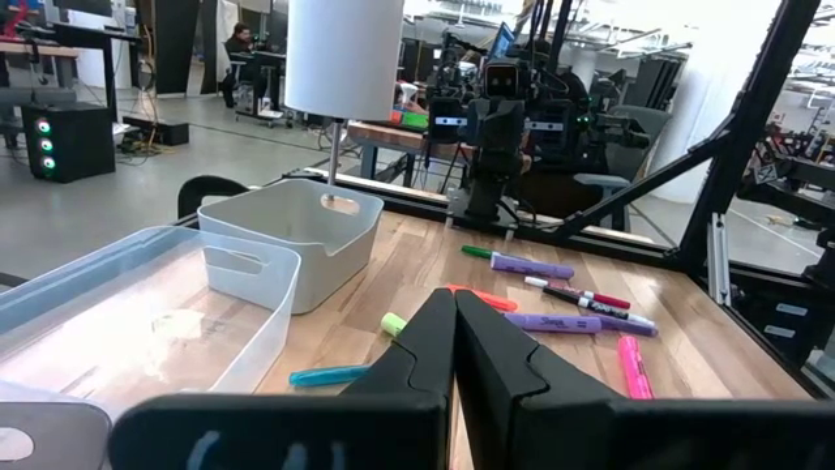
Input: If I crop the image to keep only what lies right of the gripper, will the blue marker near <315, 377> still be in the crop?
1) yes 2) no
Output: 2
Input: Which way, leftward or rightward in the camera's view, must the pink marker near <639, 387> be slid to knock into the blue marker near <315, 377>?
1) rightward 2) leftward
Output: 2
